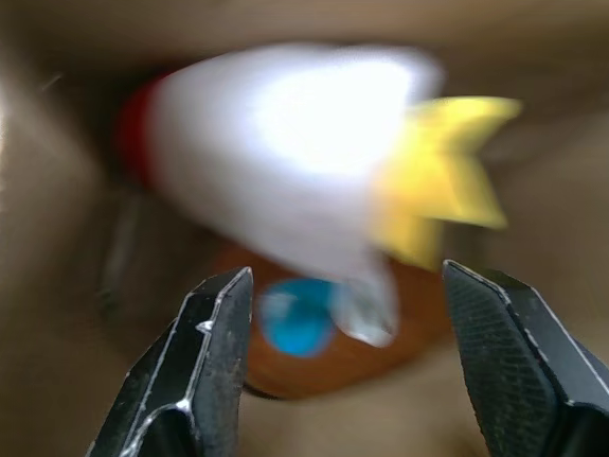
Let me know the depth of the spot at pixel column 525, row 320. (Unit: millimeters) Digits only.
69
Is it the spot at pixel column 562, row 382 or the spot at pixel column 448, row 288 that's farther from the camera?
spot at pixel column 448, row 288
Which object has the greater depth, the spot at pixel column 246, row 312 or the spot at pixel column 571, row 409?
spot at pixel column 246, row 312
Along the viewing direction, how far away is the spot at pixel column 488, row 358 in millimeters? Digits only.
79
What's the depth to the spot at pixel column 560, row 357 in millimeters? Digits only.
63
